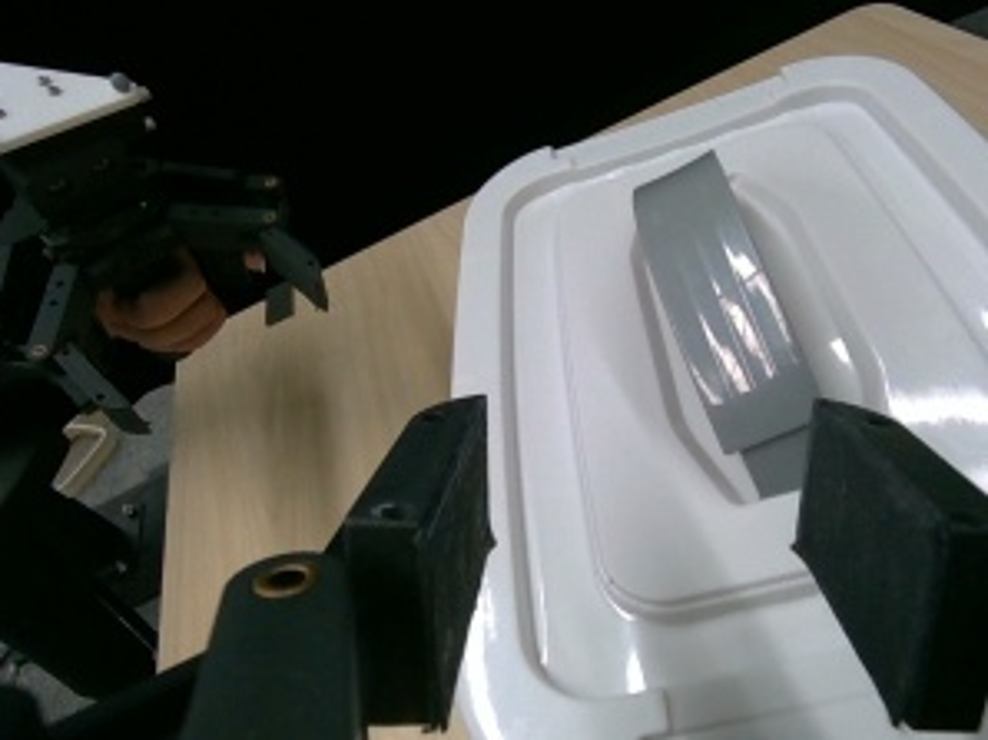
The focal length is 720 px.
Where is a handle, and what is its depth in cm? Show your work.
Location: (721, 313)
Endpoints: (682, 351), (779, 309)
Size in pixels = √((779 - 682)² + (351 - 309)²) = 106 px
Real size ≈ 2.5 cm
Depth = focal length · real size / size in pixels = 720 · 2.5 / 106 = 17.0 cm
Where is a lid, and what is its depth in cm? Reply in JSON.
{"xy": [936, 300], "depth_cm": 19.2}
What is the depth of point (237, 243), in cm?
34.2
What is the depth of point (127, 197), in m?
0.329
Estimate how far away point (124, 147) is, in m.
0.318
